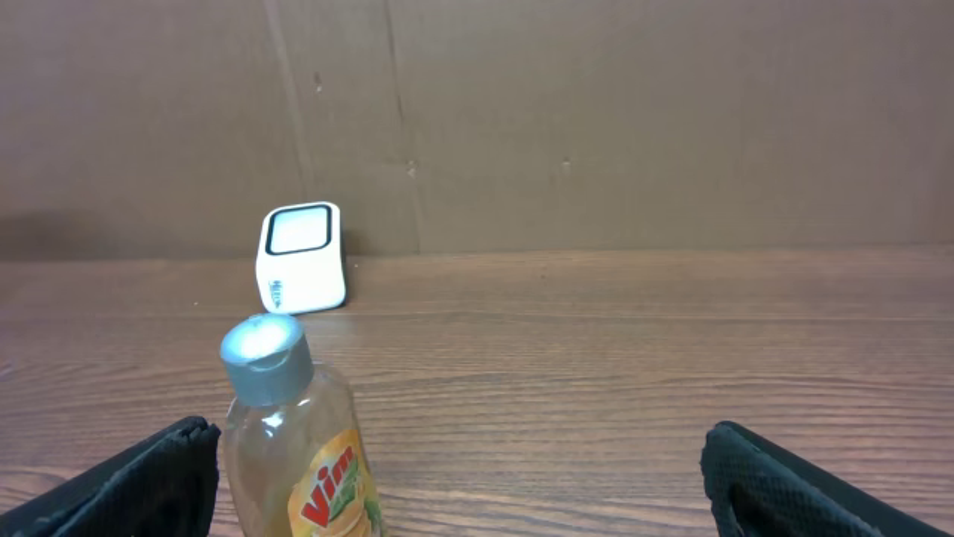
forward gap from the gripper tips along the approach axis to the bottle located at x=295, y=463 ... 69mm
the bottle located at x=295, y=463 offset above or below gripper aim (wrist camera) ... down 79mm
end effector lateral offset to the bottle located at x=295, y=463 ... left 70mm
